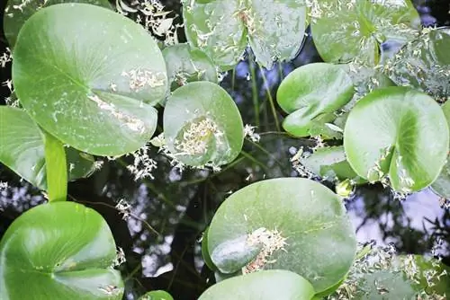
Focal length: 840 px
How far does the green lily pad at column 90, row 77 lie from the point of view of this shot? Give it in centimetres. The camera is 110.2 centimetres from the green lily pad at column 90, row 77.
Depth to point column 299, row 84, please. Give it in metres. 1.183 metres from the camera.
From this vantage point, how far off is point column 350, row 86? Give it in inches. Around 46.7 inches.
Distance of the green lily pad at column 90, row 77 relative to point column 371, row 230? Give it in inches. It's about 18.3 inches.
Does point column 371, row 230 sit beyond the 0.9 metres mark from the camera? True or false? true
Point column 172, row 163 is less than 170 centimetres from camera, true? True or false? true
